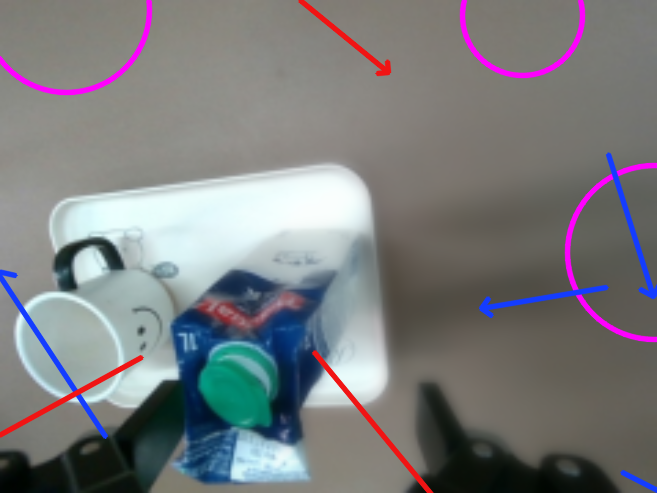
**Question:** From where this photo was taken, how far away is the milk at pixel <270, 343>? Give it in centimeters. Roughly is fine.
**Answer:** 17 cm

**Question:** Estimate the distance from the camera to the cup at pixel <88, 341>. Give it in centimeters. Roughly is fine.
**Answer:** 35 cm

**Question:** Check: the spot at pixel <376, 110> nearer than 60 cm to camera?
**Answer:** Yes

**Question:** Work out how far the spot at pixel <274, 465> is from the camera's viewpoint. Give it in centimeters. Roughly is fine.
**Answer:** 17 cm

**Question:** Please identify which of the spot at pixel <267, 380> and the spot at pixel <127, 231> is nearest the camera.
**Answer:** The spot at pixel <267, 380>

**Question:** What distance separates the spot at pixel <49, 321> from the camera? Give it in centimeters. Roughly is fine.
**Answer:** 32 cm

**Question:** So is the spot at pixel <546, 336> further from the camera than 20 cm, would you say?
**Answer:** Yes

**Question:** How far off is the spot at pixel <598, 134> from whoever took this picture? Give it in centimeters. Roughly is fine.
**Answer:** 29 cm

